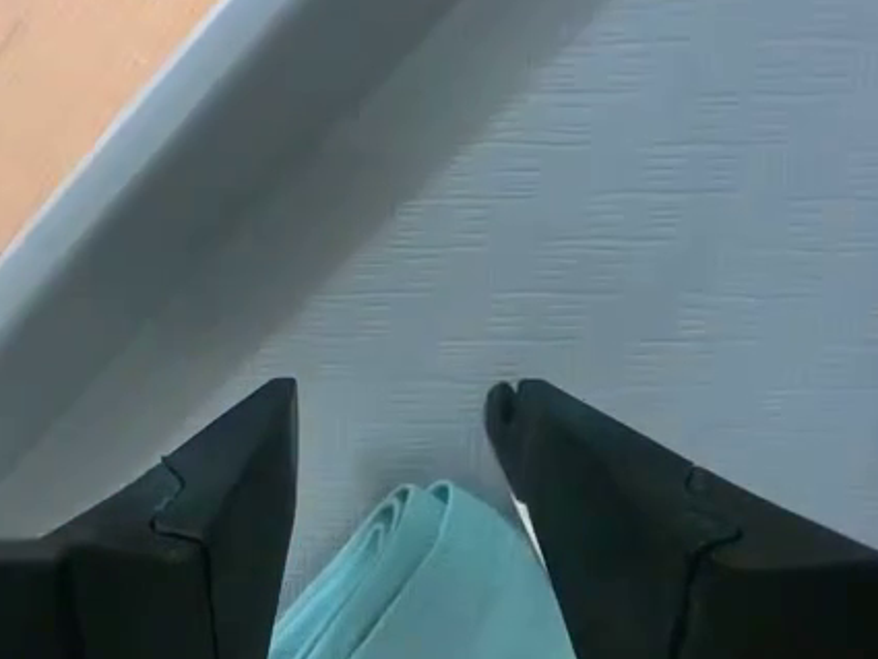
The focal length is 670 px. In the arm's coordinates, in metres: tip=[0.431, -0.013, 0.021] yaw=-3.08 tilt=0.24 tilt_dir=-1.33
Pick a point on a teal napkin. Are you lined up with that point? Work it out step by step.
Teal napkin: at (430, 593)
Where the gripper would land: (414, 390)
Error right in the picture ≈ 0.004 m
Error up in the picture ≈ -0.039 m
Picture right, in the arm's axes = (cos(yaw), sin(yaw)) = (cos(-3.08), sin(-3.08)) = (-0.998, -0.062)
Picture up, in the arm's axes = (-sin(yaw), cos(yaw)) = (0.062, -0.998)
Move = error right × picture right + error up × picture up = 0.004 × (-0.998, -0.062) + (-0.039) × (0.062, -0.998) = (-0.006, 0.039) m
Goal = tip + move = (0.431, -0.013) + (-0.006, 0.039) = (0.425, 0.026) m
Distance to move = √((-0.006)² + 0.039²) = 0.039 m
Lined up (within 0.02 m)? 0.039 ≥ 0.02, so no
